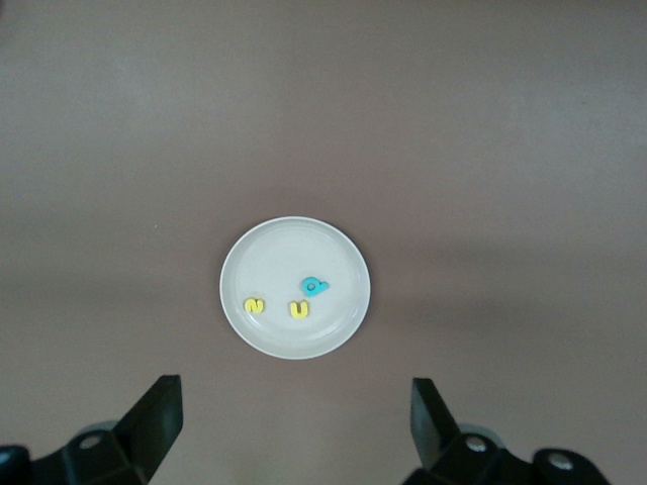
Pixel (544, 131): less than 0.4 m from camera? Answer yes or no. No
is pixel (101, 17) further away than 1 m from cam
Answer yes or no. No
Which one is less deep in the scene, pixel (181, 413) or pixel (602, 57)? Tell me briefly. Between pixel (602, 57) and pixel (181, 413), the nearer to the camera turns out to be pixel (181, 413).
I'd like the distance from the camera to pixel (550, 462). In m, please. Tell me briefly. From the viewpoint of this photo, pixel (550, 462) is 0.095 m away.
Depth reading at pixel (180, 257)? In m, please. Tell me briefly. From the lens, pixel (180, 257) is about 0.532 m away.
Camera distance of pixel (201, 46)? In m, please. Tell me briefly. Seen from the camera, pixel (201, 46) lies at a depth of 0.472 m.
